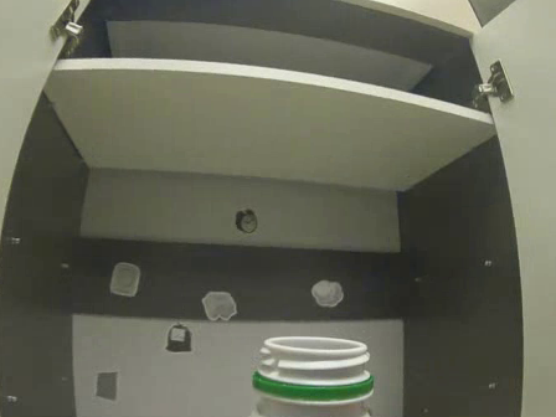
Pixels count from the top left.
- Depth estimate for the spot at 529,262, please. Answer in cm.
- 34 centimetres from the camera.
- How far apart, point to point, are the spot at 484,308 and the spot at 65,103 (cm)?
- They're about 56 centimetres apart.
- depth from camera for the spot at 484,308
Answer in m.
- Roughly 0.41 metres from the viewpoint.
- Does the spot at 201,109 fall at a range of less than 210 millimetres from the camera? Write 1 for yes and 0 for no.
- 0
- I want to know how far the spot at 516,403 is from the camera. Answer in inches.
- Its depth is about 13 inches.
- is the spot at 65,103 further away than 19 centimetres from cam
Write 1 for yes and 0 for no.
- 1
